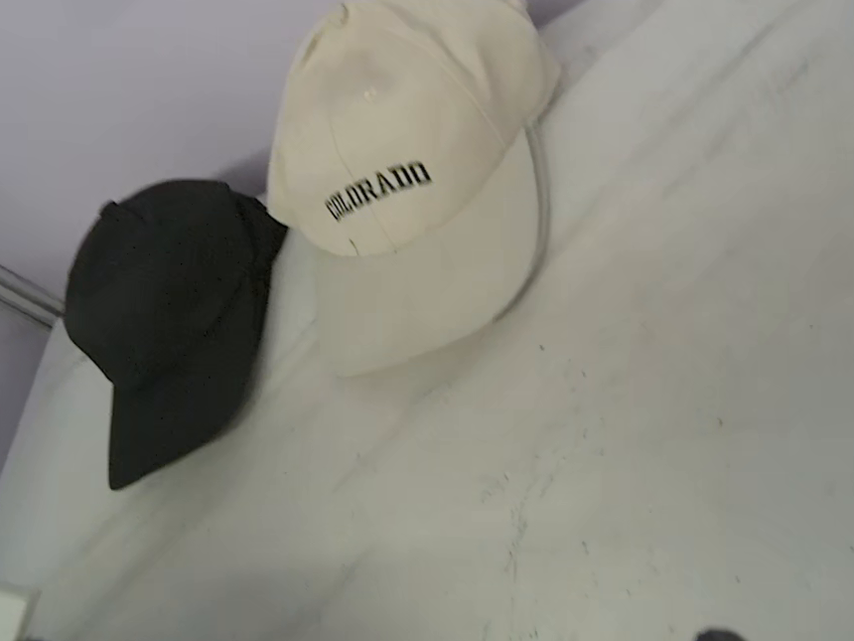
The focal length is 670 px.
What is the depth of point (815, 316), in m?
0.29
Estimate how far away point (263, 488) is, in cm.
46.1
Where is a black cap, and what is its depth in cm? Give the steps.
Pixel: (168, 286)
Opposite edges: (65, 312), (255, 356)
Span in pixels = √((255 − 65)² + (356 − 312)²) = 195 px
Actual span ≈ 16.1 cm
Distance from the camera = focal length × actual span / span in pixels = 670 × 16.1 / 195 = 55.3 cm
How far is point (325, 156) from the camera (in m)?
0.42
